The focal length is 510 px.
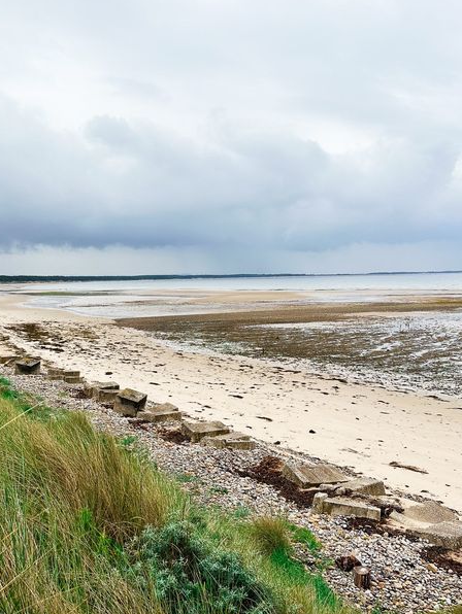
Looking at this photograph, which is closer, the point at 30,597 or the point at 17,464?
the point at 30,597

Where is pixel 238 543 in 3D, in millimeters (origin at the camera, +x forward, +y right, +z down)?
(3971, 61, 1813)

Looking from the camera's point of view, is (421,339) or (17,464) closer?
(17,464)

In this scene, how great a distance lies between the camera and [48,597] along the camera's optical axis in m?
2.31

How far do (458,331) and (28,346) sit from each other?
21.6m

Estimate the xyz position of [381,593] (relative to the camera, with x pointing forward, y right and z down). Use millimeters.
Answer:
(4449, 1289, 2465)

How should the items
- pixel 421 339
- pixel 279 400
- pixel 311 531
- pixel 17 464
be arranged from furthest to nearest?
pixel 421 339 → pixel 279 400 → pixel 311 531 → pixel 17 464

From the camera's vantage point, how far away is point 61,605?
2.29 meters

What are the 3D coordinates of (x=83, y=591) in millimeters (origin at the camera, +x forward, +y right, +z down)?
(2587, -730, 1410)

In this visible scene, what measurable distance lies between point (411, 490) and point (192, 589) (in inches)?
230

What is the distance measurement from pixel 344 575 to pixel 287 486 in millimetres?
2390

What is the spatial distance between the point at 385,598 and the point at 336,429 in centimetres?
697

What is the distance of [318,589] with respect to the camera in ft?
13.2

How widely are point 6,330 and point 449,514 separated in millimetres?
27718

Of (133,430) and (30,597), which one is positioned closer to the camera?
(30,597)

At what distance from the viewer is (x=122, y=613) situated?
2359 mm

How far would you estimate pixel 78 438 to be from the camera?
4913 mm

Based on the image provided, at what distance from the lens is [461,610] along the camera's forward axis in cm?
392

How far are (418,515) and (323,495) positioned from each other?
4.02ft

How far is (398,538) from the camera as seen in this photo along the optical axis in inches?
219

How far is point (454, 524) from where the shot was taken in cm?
586

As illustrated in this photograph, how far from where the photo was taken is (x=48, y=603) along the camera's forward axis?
89.8 inches

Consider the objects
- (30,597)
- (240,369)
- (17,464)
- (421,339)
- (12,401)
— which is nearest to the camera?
(30,597)
